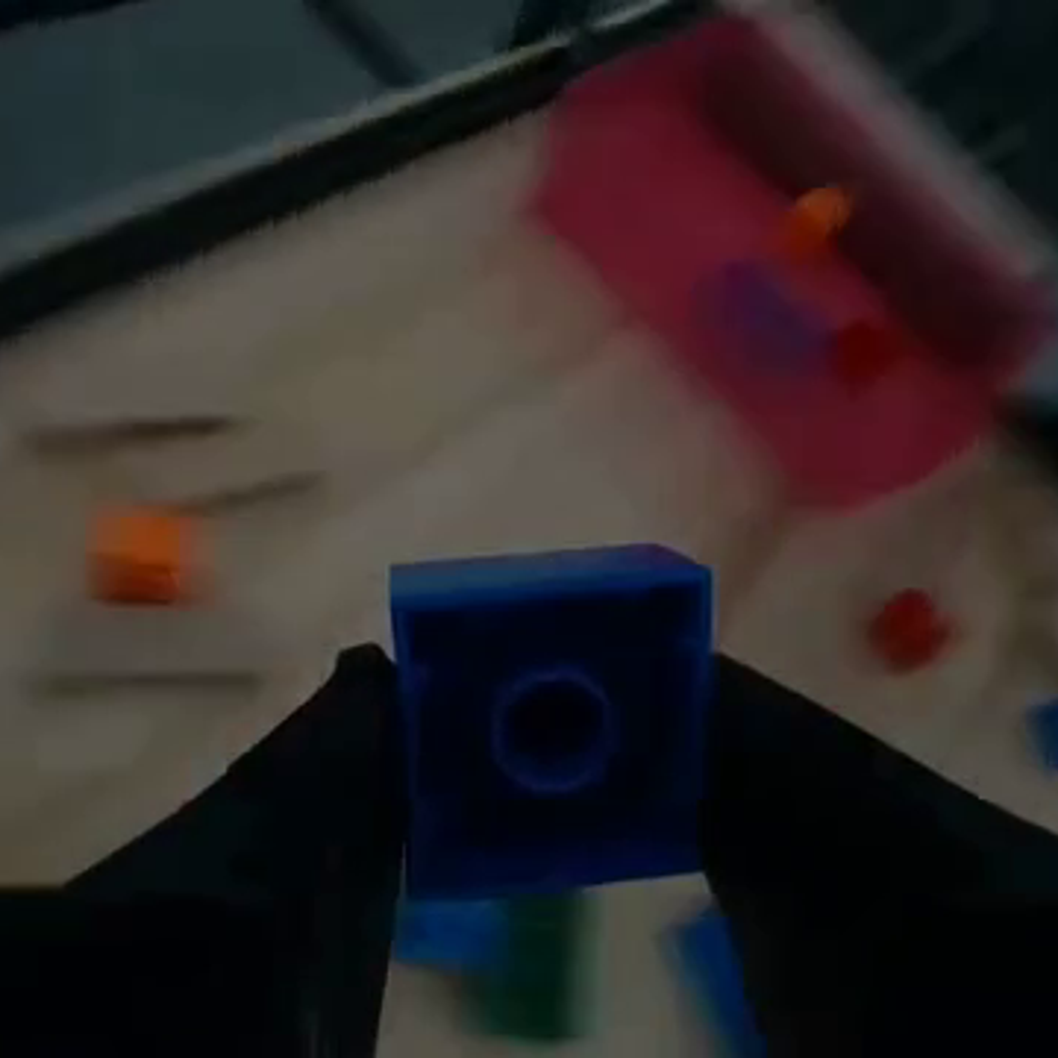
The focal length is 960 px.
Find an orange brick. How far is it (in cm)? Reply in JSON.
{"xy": [139, 539], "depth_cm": 31.6}
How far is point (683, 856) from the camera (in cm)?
9.9
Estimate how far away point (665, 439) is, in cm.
46.3
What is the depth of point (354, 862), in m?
0.072
